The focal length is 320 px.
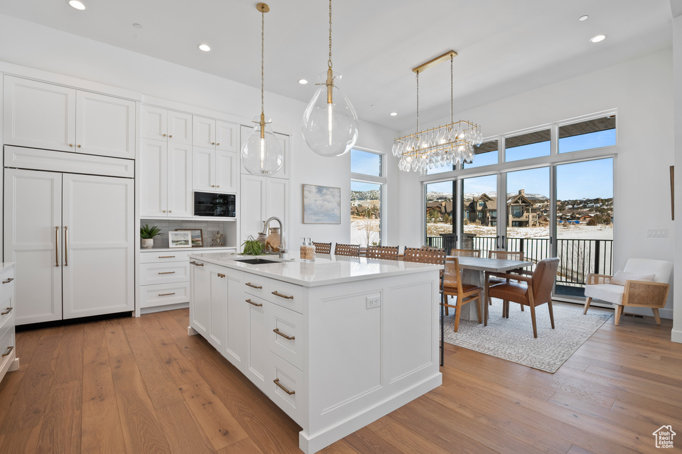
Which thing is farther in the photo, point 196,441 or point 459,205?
point 459,205

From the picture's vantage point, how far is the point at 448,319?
391cm

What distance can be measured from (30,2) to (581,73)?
6.89 metres

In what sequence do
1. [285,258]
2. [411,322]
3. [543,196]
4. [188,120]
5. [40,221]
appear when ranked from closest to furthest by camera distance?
[411,322] → [285,258] → [40,221] → [188,120] → [543,196]

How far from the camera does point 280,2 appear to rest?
10.5 feet

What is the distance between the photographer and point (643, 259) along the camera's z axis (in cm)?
402

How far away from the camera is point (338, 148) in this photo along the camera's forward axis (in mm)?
2109

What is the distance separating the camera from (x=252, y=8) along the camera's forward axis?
3281 mm

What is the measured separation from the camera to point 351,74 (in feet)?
15.6

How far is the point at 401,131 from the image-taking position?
24.3ft

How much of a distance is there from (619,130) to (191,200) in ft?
19.7

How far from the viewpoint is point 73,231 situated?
356cm

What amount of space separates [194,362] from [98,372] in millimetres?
663

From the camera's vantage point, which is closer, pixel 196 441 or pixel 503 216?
pixel 196 441

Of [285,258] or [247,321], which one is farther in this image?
[285,258]

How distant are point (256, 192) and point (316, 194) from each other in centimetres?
130

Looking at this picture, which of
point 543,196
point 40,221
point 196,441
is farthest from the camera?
point 543,196

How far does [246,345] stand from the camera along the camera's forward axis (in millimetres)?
2086

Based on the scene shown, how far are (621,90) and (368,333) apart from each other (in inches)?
203

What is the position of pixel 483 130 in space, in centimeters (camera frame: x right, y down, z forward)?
(265, -179, 586)

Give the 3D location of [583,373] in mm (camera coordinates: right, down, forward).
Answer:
(1848, 1113, 2402)

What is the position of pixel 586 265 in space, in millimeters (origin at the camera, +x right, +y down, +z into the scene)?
(3767, 598, 4844)

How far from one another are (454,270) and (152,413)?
285cm
